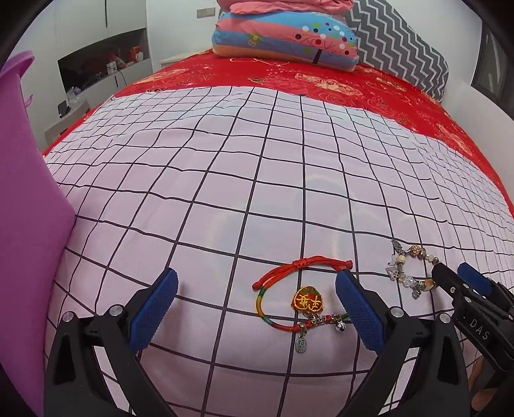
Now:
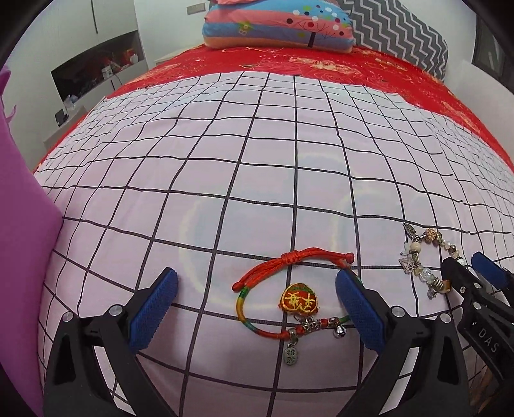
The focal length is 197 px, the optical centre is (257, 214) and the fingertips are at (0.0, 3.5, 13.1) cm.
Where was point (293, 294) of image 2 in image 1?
[303, 296]
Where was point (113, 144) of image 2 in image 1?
[129, 148]
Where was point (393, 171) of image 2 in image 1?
[384, 196]
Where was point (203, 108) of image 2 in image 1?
[218, 122]
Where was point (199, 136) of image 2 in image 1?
[217, 151]
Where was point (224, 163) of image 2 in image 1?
[242, 180]
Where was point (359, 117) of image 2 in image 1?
[359, 142]
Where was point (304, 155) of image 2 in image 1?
[310, 177]
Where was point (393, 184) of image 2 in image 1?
[383, 208]
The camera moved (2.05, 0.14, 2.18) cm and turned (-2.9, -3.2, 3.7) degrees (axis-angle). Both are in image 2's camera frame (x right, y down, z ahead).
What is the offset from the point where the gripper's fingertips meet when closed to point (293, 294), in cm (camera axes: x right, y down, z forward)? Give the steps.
In image 1: (303, 296)
Lens distortion: too large to triangulate
Depth by eye ~ 9.4 cm
Right of the camera ~ 1.8 cm
Down from the camera ~ 4.1 cm
From the fingertips = (right, down, depth) - fingertips = (1.8, 4.1, 9.4) - (0.0, 3.5, 13.1) = (1.8, 0.6, -3.7) cm
Between the fingers? maybe
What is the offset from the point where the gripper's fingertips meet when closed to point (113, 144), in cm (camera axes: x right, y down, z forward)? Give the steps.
In image 1: (129, 148)
Lens distortion: too large to triangulate
Depth by eye ~ 19.1 cm
Right of the camera ~ -18.4 cm
Down from the camera ~ -9.0 cm
From the fingertips = (right, down, depth) - fingertips = (-18.4, -9.0, 19.1) - (0.0, 3.5, 13.1) = (-18.4, -12.5, 6.0) cm
Between the fingers? no
